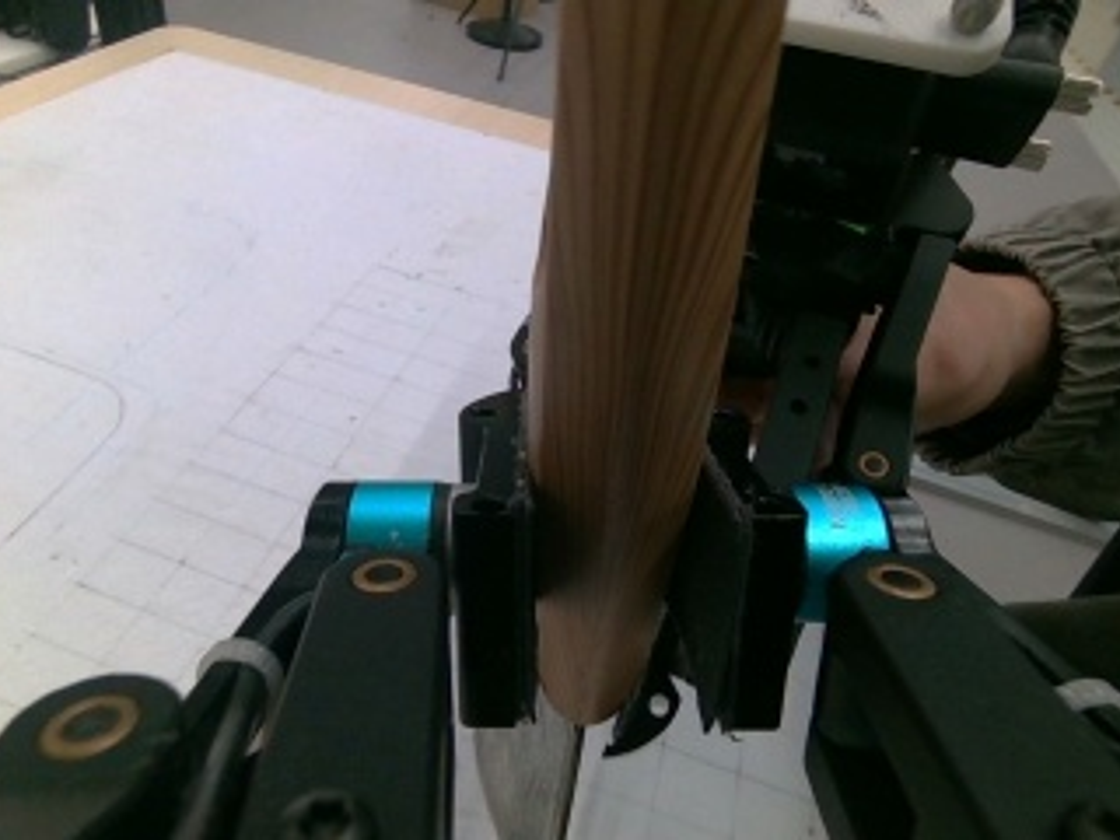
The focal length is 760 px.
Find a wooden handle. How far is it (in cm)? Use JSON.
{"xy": [666, 78], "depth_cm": 5.8}
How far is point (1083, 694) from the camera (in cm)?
6.2
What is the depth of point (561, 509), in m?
0.088
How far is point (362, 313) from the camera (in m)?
0.365
